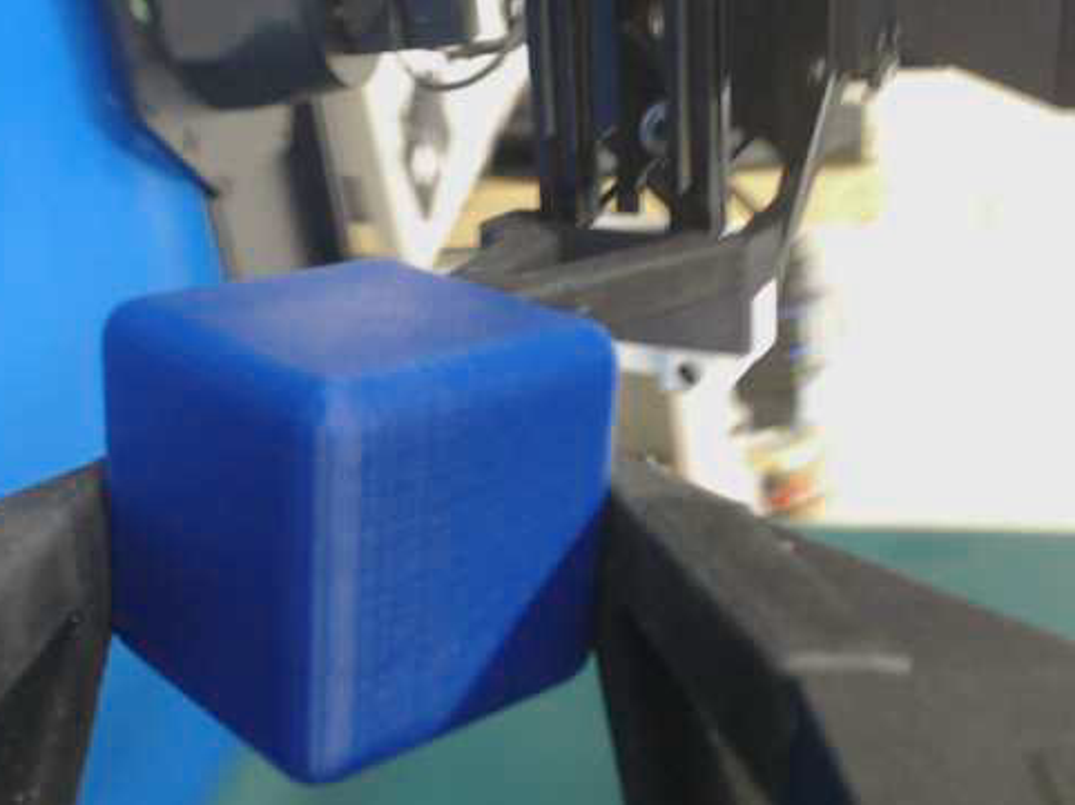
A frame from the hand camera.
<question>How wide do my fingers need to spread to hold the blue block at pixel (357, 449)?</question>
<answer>46 millimetres</answer>
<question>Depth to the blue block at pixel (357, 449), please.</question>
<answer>114 millimetres</answer>
